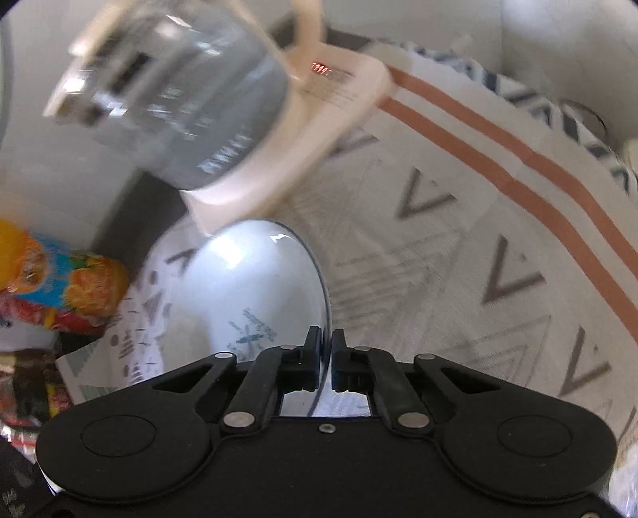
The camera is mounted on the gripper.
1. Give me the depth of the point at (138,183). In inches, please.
12.2 in
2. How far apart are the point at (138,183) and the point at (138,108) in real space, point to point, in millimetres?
212 mm
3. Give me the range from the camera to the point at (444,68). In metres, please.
0.216 m
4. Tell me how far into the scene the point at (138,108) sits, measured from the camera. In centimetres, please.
13.6 cm
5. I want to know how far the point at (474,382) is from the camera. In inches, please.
2.8 in
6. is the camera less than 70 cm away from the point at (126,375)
Yes
